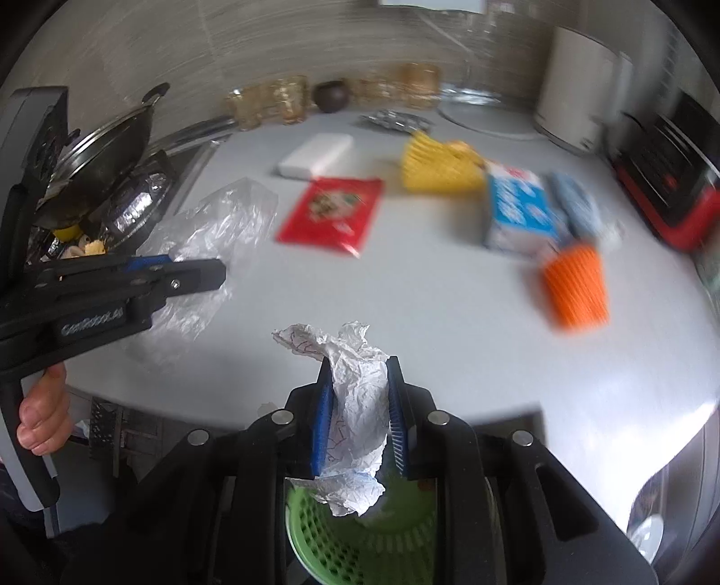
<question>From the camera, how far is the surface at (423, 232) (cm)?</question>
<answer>It's about 27.3 centimeters away.</answer>
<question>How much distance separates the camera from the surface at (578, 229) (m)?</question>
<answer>Roughly 0.233 meters from the viewpoint.</answer>
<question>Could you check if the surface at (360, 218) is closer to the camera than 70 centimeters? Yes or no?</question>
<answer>Yes</answer>
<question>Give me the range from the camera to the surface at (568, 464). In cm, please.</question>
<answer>Around 14.4 centimeters.</answer>
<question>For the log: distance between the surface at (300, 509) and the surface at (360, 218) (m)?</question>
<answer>My estimate is 0.377 meters.</answer>
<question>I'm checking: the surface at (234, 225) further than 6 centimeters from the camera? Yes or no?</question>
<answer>Yes</answer>
